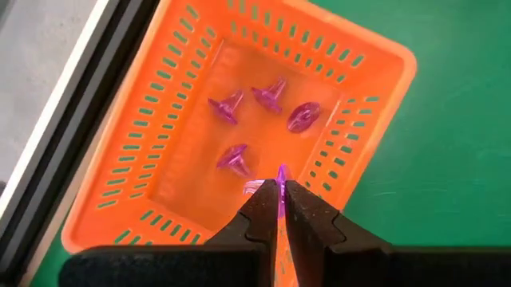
The purple trinket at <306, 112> is fixed in place; which horizontal direction should the orange basket at <158, 198> be shifted to reach it?
1) right 2) left
1)
Is the purple trinket narrow enough for a parallel gripper with a 1 in stroke?
1) Yes 2) No
1)
With the purple trinket as the reference, is the orange basket at <158, 198> down or up on screen?
1) up 2) down
2)
